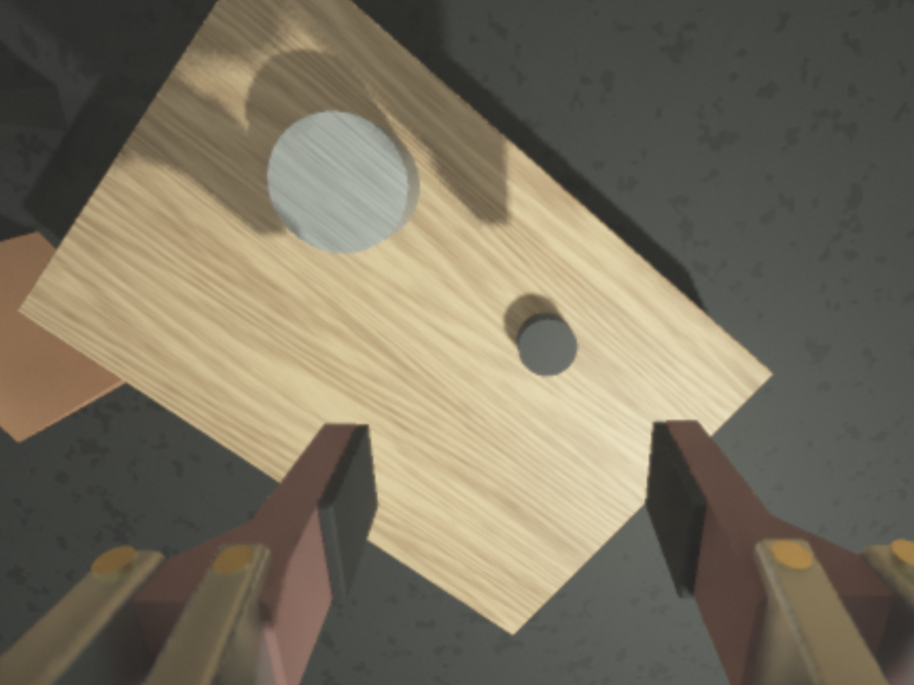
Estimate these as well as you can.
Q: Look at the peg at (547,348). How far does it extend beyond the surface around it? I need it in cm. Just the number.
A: 0.9
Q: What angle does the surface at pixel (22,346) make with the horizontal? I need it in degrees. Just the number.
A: 72
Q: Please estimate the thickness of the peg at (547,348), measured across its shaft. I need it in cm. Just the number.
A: 1.9
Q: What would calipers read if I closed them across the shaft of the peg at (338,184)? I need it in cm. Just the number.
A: 3.5
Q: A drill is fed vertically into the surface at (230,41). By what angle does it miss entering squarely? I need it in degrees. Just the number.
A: 0
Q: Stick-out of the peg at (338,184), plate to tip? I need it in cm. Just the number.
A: 2.5
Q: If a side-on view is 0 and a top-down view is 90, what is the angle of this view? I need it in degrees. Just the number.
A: 72
